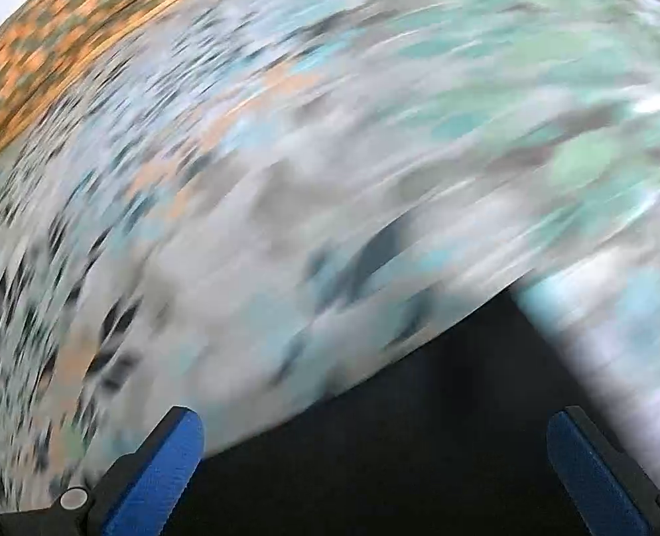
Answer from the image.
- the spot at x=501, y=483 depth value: 5.6 inches
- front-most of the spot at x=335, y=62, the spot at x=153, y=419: The spot at x=153, y=419
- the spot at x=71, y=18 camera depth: 26.1 inches
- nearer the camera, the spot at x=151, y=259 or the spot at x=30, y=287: The spot at x=151, y=259
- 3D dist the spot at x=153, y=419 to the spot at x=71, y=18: 36.6 inches
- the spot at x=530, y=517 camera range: 5.1 inches
